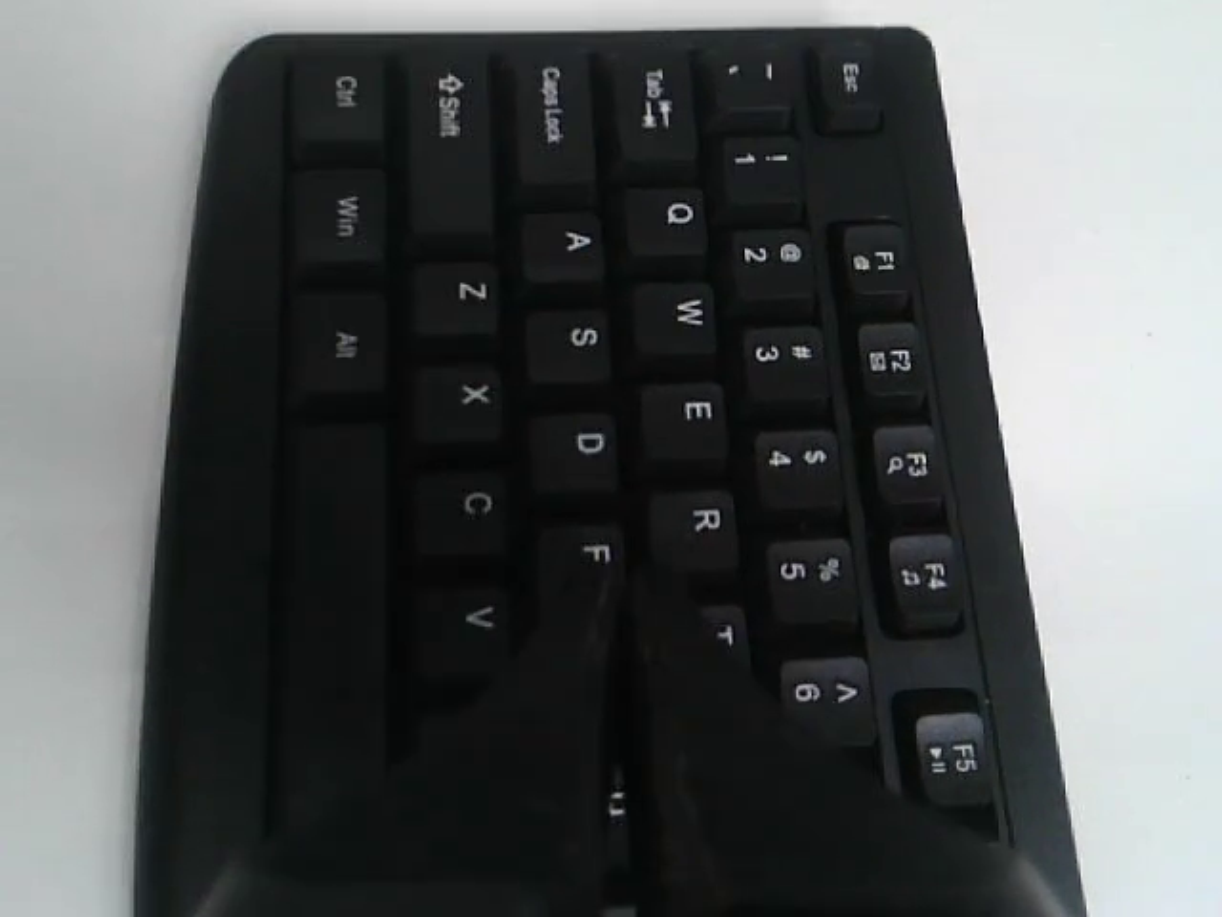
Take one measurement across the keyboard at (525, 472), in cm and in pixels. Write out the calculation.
True size ≈ 14.3 cm
Opposite edges: (167, 474), (1005, 470)
Apparent size = √((1005 - 167)² + (474 - 470)²) = 838 px
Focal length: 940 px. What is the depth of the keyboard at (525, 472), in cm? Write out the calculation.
Depth = focal length × true size / apparent size = 940 × 14.3 / 838 = 16.0 cm
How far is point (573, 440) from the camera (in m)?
0.157
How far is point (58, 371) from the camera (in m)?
0.173
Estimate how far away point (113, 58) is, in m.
0.190
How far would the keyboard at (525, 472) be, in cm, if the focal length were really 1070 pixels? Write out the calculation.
Depth = focal length × true size / apparent size = 1070 × 14.3 / 838 = 18.3 cm
